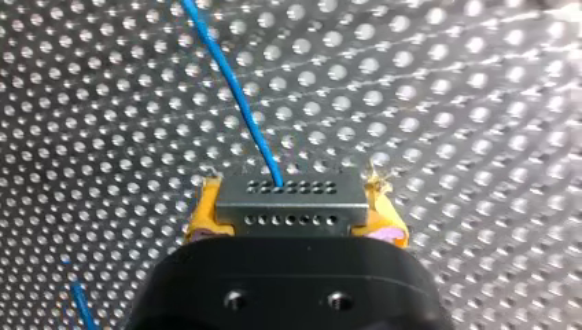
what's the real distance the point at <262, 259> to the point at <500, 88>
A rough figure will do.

about 211 millimetres

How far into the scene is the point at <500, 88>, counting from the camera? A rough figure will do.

about 238 millimetres

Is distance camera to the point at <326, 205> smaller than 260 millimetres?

yes

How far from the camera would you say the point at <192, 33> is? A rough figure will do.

about 282 millimetres

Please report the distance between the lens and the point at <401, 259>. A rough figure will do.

about 84 millimetres

